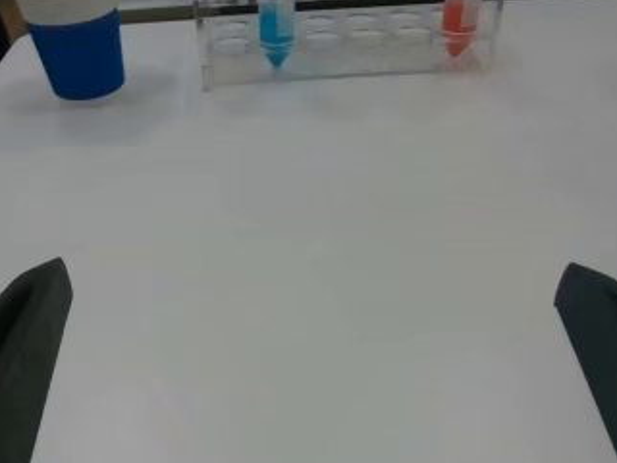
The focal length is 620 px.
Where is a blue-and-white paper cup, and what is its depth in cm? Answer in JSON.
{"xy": [68, 47], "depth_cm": 46.4}
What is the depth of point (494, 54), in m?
0.531
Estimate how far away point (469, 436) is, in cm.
26.0
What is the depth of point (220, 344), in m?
0.306
